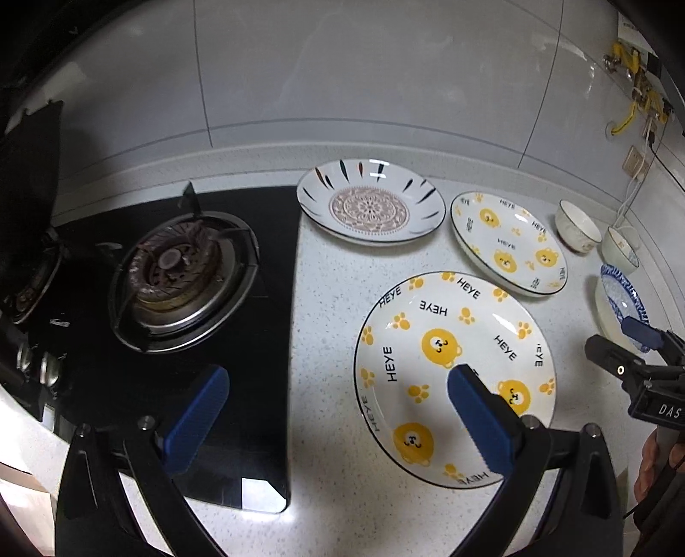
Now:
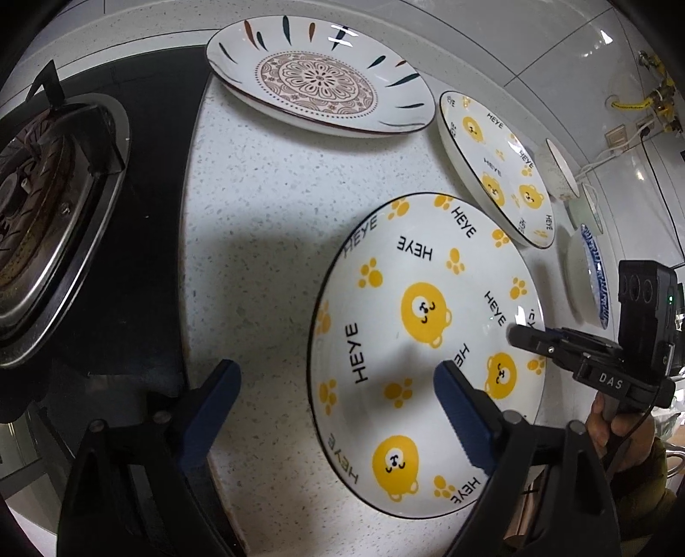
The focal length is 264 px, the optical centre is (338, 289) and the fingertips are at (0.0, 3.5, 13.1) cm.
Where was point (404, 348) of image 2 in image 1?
[423, 366]
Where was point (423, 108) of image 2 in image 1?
[438, 215]
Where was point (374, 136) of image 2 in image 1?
[405, 242]
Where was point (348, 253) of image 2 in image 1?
[382, 305]
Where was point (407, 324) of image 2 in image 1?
[426, 352]
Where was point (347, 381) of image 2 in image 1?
[382, 378]
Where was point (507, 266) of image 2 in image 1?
[510, 315]
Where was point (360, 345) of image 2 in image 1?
[393, 360]
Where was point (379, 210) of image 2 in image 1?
[401, 284]
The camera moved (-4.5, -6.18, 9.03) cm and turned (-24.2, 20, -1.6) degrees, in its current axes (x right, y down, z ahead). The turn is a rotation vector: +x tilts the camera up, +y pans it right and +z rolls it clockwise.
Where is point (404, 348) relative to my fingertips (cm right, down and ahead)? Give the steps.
Match in image 1: (423, 366)
Lens distortion: small
Without the rotation = (423, 366) rotated by (24.2, -20, 1.6) degrees = (325, 251)
Shift in y = 251 - 348 = -97 px
Pixels from centre = 251 - 289 = -38 px
Depth = (focal length · move down - pixels from centre · move ahead) / shift = (264 · (-6.18) - (-38) · 9.03) / (-97) = (-1631.52 - (-343.14)) / (-97) = -1288.38 / (-97) = 13.3 cm
Right of the camera = (x - centre x) · depth / focal length = (404 - 338) · 13.3 / 264 = 3.3 cm
Down from the camera = (y - centre y) · depth / focal length = (348 - 289) · 13.3 / 264 = 3.0 cm
From the fingertips = (right, down, depth) - fingertips = (3.3, 3.0, 13.3) - (0.0, 3.5, 13.1) = (3.3, -0.5, 0.2) cm
Between the fingers? maybe
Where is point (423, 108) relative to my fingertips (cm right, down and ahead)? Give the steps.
Match in image 1: (438, 215)
Lens distortion: too large to triangulate
Depth ≈ 17.5 cm
Right of the camera ≈ 7.1 cm
Down from the camera ≈ -15.2 cm
From the fingertips = (right, down, depth) - fingertips = (7.1, -15.2, 17.5) - (0.0, 3.5, 13.1) = (7.1, -18.7, 4.4) cm
Between the fingers? no
